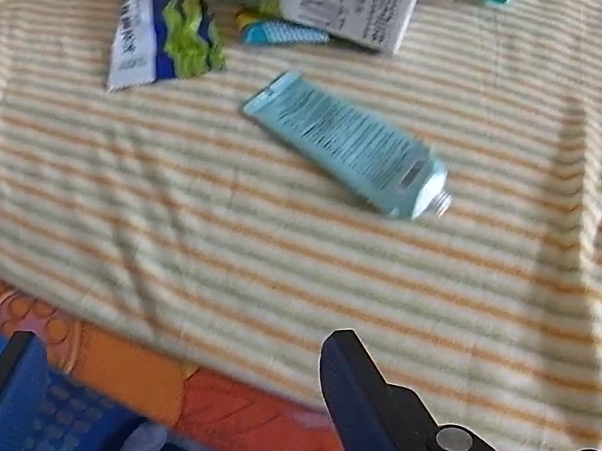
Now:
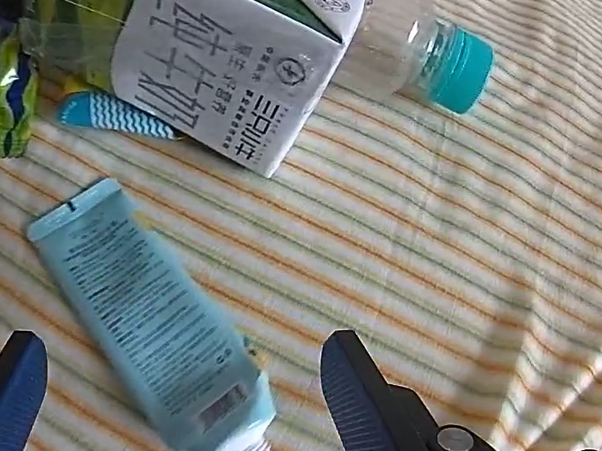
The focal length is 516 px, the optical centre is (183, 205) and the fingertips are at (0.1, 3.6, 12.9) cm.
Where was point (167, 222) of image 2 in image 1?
[337, 91]
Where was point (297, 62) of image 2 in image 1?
out of view
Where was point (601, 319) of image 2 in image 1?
out of view
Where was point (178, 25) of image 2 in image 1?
out of view
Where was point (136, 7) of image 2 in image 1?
out of view
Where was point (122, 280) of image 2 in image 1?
[323, 120]
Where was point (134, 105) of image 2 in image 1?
[297, 22]
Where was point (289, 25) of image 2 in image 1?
out of view
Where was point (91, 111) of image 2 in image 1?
[266, 33]
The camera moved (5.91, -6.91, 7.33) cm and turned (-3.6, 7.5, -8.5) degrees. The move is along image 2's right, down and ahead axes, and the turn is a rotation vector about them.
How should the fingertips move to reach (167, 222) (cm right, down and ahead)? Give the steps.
In image 1: (337, 91)
Lens distortion: small
Without the rotation = (337, 91) rotated by (3.6, -7.5, 8.5) degrees = (285, 80)
Shift in y = 80 − 222 = -142 px
Pixels from centre = 80 − 205 = -125 px
Depth = (focal length × move down − pixels from centre × move ahead) ÷ shift = (516 × (-6.91) − (-125) × 7.33) ÷ (-142) = (-3565.56 − (-916.25)) ÷ (-142) = -2649.31 ÷ (-142) = 18.7 cm
Right of the camera = (x − centre x) × depth ÷ focal length = (167 − 183) × 18.7 ÷ 516 = -0.6 cm
Down from the camera = (y − centre y) × depth ÷ focal length = (222 − 205) × 18.7 ÷ 516 = 0.6 cm
From the fingertips = (right, down, depth) − fingertips = (-0.6, 0.6, 18.7) − (0.1, 3.6, 12.9) = (-0.7, -3.0, 5.8) cm
Is that point where the fingertips would close? no
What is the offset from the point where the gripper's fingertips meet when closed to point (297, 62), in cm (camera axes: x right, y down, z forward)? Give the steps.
In image 1: out of view, so can't triangulate
Depth ≈ 13.5 cm
Right of the camera ≈ 3.1 cm
Down from the camera ≈ -3.9 cm
From the fingertips = (right, down, depth) − fingertips = (3.1, -3.9, 13.5) − (0.1, 3.6, 12.9) = (3.0, -7.5, 0.6) cm
Is that point where the fingertips would close? no
